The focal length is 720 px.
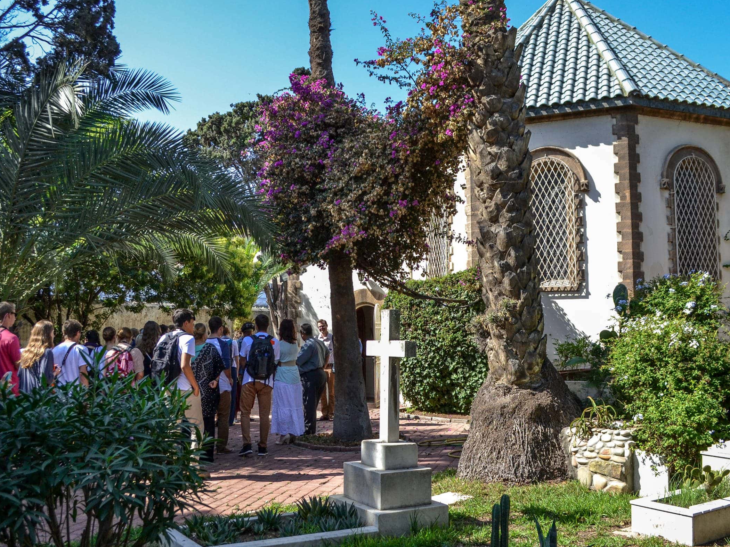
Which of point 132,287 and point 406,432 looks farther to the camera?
point 132,287

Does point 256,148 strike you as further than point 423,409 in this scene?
No

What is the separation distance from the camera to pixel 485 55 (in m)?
8.21

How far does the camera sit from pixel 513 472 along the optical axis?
7658 millimetres

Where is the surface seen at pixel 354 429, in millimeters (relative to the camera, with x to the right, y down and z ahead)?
(-153, 2312, 10654)

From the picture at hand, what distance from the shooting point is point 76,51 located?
39.2ft

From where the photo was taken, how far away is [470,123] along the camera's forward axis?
336 inches

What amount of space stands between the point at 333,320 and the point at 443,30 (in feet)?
14.9

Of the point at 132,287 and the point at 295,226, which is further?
the point at 132,287

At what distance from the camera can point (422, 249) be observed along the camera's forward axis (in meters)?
10.5

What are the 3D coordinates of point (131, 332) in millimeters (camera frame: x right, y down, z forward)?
(-3749, 956, 11492)

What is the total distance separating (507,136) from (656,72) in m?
8.00

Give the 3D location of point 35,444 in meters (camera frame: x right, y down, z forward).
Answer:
(-1.67, 0.87, 3.60)

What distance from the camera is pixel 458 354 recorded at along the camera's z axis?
45.4 feet

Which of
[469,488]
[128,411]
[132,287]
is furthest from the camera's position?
[132,287]

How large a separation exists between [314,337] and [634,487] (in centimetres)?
600

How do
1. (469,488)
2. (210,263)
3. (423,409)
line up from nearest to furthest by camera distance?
(469,488) < (210,263) < (423,409)

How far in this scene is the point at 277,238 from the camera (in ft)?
33.5

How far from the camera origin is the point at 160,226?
31.7 ft

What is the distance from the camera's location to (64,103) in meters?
9.58

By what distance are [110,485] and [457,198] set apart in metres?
7.44

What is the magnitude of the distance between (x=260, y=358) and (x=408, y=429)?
3.84 metres

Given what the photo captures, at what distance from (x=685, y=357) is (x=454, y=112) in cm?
375
